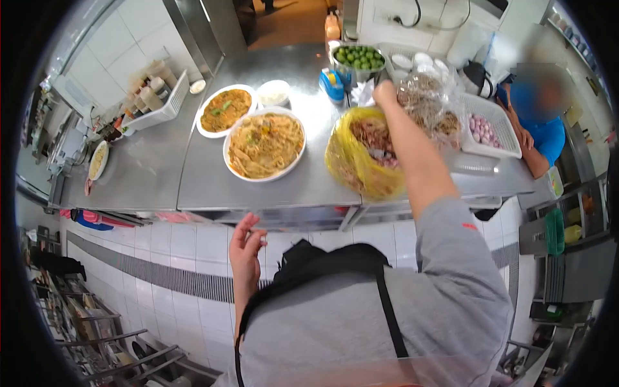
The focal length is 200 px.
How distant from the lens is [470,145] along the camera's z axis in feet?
1.549

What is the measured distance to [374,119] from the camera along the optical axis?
451 mm

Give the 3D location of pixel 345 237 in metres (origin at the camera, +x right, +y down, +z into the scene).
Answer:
(0.182, 0.317, 1.341)

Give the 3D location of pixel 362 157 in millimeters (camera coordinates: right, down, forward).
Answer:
(92, -72, 414)

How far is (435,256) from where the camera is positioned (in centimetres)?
18.2

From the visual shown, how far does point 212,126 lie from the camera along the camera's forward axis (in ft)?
1.838

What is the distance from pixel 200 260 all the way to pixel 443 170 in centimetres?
163.4

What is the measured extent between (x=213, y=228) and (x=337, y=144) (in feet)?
4.533

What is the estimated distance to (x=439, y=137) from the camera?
443mm

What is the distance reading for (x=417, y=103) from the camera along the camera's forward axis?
40.5 cm

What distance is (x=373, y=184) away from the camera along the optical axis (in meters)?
0.439

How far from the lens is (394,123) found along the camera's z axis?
36.2 cm

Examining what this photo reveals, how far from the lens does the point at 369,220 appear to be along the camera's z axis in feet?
3.770

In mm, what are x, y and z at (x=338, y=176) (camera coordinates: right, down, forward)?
(46, -35, 483)

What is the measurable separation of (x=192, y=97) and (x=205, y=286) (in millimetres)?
1352
